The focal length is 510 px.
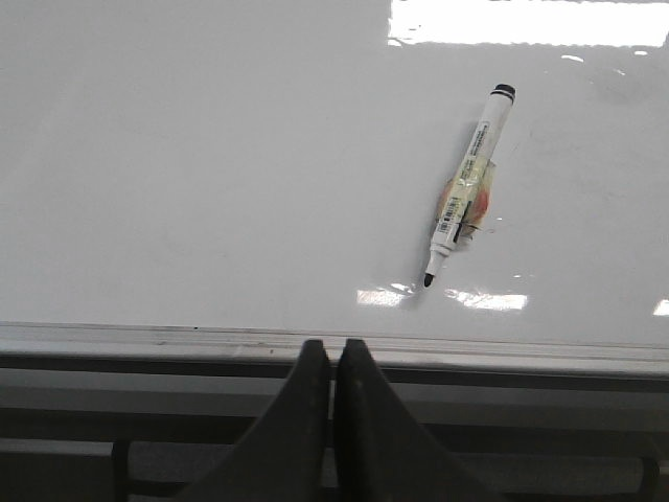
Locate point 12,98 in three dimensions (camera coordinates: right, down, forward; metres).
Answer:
(-0.214, -0.087, 0.344)

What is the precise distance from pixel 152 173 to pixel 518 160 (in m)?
0.241

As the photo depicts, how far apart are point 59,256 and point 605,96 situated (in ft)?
1.224

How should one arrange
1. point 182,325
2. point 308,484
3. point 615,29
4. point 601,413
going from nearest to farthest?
point 308,484
point 182,325
point 601,413
point 615,29

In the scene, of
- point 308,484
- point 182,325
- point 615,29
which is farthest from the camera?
point 615,29

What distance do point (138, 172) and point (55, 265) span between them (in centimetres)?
7.6

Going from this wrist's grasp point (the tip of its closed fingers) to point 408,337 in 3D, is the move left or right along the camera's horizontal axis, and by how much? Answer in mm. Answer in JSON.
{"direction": "right", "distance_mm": 46}

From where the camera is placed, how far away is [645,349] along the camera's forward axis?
32.2 centimetres

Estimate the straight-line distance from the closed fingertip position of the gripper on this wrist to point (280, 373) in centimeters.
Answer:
21.2

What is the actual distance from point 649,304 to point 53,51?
1.390 feet

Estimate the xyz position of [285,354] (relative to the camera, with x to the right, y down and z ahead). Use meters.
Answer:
(-0.030, 0.076, 0.315)

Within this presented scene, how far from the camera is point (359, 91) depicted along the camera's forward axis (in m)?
0.351

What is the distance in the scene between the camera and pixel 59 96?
0.345 m

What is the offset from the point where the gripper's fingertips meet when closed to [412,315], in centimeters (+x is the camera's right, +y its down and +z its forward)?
(4.9, 2.0, 20.7)

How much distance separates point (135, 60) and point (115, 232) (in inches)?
4.71

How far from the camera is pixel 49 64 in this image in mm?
350

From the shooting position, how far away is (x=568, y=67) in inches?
14.14

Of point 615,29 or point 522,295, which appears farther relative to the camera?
point 615,29

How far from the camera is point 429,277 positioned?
1.021ft

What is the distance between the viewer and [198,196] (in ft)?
1.093

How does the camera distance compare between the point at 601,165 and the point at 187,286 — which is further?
the point at 601,165

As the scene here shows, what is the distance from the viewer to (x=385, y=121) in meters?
0.347

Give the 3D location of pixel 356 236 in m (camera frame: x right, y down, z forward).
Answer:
(0.014, 0.004, 0.331)

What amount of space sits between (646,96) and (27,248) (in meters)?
0.418

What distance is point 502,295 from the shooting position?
12.86 inches

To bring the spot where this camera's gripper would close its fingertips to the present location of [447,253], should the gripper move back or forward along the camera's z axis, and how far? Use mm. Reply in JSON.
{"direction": "forward", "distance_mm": 196}

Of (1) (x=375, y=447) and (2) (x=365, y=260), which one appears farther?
(2) (x=365, y=260)
